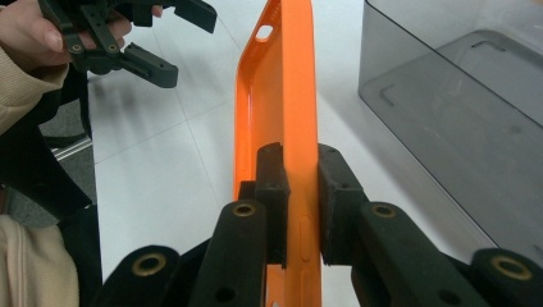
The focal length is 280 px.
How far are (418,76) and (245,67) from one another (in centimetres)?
12.7

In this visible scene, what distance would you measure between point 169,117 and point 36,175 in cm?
37.6

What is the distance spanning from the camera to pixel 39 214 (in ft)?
3.855

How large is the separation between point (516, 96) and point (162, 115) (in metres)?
0.342

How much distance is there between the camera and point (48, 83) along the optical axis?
0.293 m

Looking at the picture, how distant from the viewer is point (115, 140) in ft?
0.998

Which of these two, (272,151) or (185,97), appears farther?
(185,97)

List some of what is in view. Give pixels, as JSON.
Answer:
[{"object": "case", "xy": [282, 96]}]

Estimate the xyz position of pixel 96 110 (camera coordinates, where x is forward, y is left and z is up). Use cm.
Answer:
(33.4, 21.0, 5.3)

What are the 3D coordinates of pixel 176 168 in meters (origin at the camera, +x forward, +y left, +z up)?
(0.270, 0.091, -0.014)

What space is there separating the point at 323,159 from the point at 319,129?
0.173 metres

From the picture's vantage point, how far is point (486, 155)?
0.512 ft

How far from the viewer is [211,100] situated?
1.016 feet

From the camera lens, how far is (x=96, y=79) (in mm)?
366

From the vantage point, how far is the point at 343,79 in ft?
0.950

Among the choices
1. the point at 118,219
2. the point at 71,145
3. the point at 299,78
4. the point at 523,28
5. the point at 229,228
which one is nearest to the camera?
the point at 229,228

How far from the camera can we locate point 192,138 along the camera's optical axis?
0.939ft

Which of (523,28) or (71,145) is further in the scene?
(71,145)
